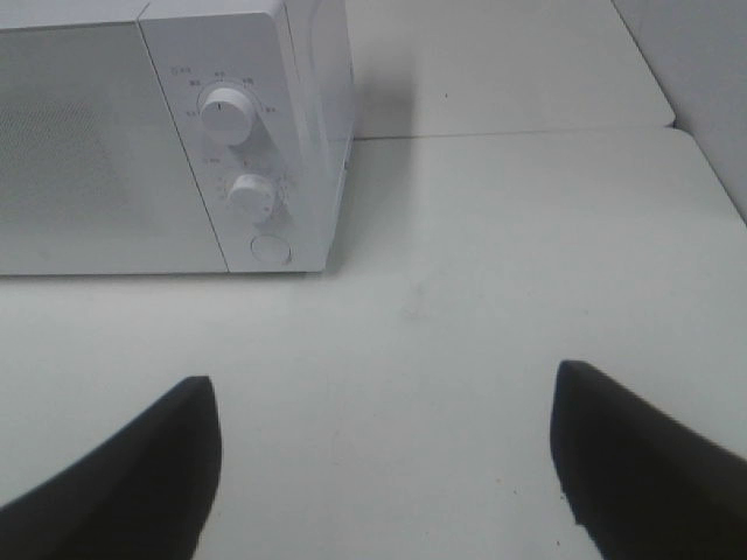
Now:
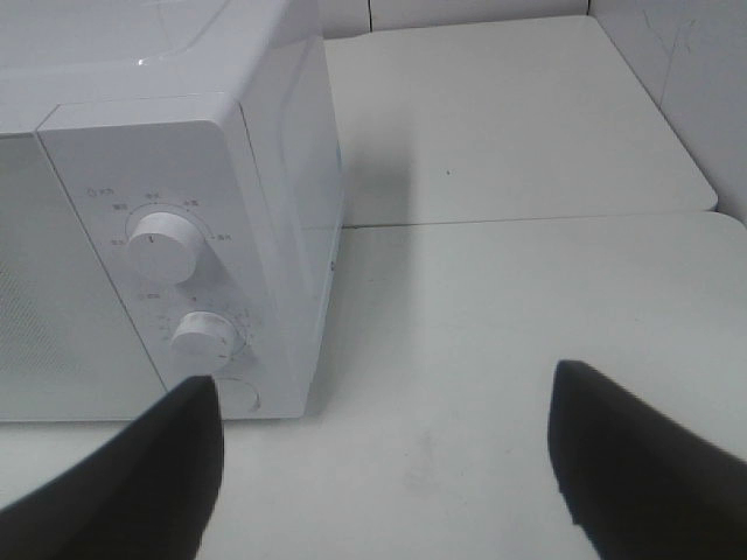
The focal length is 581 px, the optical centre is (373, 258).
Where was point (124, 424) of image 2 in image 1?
on the gripper
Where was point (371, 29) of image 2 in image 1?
out of view
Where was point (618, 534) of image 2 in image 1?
on the gripper
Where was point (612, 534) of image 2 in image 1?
on the gripper
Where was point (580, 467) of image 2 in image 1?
on the gripper
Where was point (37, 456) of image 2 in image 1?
[115, 299]
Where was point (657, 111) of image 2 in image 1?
[635, 45]
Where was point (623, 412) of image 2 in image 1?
on the gripper
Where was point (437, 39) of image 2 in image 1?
out of view
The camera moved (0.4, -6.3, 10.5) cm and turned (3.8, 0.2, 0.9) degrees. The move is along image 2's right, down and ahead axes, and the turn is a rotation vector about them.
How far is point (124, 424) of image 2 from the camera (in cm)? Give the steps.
In image 1: it moves with the camera, so can't triangulate
Depth by eye: about 8.8 cm
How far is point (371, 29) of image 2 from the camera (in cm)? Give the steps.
In image 1: out of view, so can't triangulate
Depth by eye: about 100.4 cm
